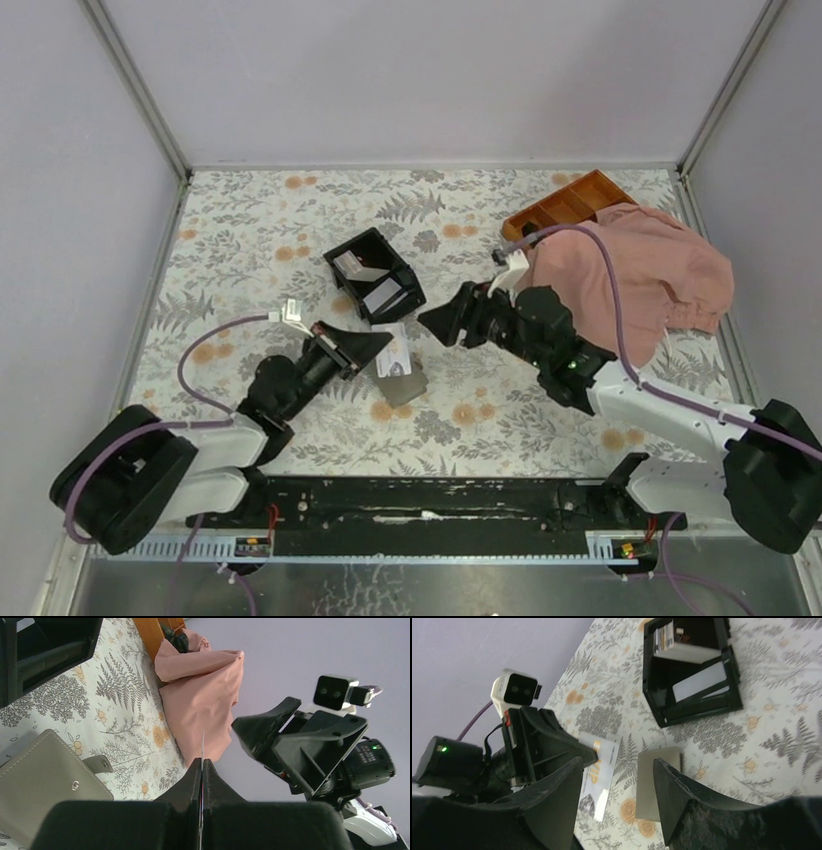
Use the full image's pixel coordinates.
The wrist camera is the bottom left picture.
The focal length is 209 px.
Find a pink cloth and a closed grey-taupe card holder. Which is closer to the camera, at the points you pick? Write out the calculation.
Pink cloth: pixel (203, 690), depth ≈ 41.1 cm
Closed grey-taupe card holder: pixel (43, 778), depth ≈ 16.6 cm
Depths: 16.6 < 41.1
Closer: closed grey-taupe card holder
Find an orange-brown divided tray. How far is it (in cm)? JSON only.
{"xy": [154, 635], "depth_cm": 43.5}
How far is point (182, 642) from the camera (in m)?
0.475
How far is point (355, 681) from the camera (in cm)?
25.4
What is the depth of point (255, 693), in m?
0.789
